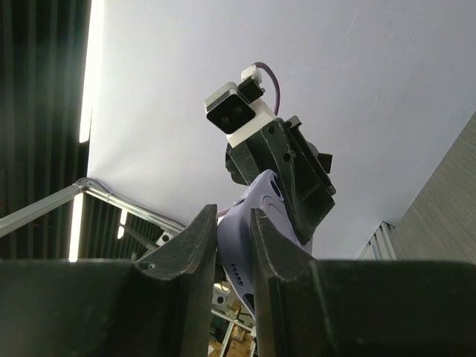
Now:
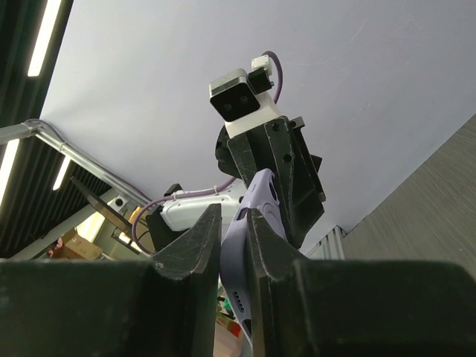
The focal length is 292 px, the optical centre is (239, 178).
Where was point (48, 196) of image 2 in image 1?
[115, 245]
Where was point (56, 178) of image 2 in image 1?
[118, 228]
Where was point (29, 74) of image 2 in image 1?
[80, 141]
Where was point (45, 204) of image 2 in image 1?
[114, 253]
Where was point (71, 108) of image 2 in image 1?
[110, 162]
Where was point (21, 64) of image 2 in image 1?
[74, 133]
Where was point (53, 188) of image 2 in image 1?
[118, 237]
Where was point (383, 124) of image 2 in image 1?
[404, 107]
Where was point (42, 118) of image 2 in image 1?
[88, 176]
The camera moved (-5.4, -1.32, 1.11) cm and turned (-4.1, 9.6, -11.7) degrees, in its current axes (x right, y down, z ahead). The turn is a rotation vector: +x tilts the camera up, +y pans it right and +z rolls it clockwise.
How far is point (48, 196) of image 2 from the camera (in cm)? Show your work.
In image 1: (115, 245)
Lens distortion: small
Without the rotation = (115, 245) rotated by (4.1, -9.6, 11.7) degrees = (44, 195)
Disparity in x = 44 - 48 = -4 px, too small to triangulate
Depth by eye ≈ 381.2 cm
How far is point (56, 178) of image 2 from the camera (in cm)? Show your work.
In image 1: (118, 228)
Lens distortion: small
Without the rotation = (118, 228) rotated by (4.1, -9.6, 11.7) degrees = (51, 178)
Disparity in x = 51 - 56 = -5 px, too small to triangulate
Depth by eye ≈ 369.0 cm
